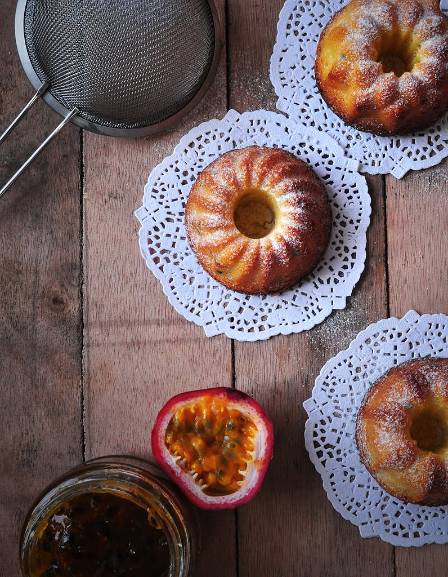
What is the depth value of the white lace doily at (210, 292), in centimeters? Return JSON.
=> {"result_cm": 43.6}
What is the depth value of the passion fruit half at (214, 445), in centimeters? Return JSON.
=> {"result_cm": 40.2}
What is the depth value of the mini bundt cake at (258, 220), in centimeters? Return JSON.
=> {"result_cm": 43.6}
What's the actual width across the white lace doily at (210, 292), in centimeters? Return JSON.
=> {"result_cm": 11.8}
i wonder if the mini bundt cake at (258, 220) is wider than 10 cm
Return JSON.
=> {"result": false}
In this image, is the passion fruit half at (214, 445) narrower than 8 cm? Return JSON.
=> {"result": true}
